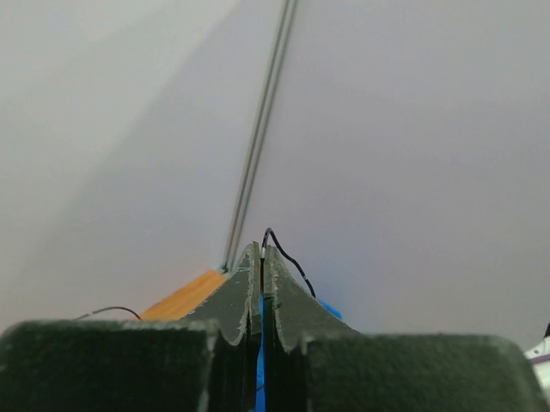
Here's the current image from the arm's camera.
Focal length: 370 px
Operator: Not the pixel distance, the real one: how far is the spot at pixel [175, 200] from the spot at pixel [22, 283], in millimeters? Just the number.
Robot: 352
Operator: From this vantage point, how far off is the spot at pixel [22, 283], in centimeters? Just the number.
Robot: 59.7
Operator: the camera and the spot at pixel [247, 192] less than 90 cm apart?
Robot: No.
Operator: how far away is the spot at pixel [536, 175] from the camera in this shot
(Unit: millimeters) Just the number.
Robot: 755
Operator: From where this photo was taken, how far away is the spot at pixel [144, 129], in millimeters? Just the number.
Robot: 685
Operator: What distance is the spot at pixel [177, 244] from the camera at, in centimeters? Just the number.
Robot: 93.9
